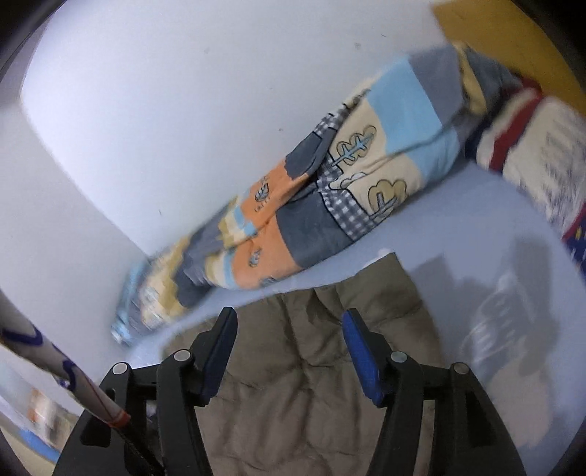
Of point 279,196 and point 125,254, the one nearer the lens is point 279,196.
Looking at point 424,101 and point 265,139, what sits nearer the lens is point 424,101.
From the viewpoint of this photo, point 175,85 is 0.603 m away.
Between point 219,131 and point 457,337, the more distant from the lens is point 219,131.
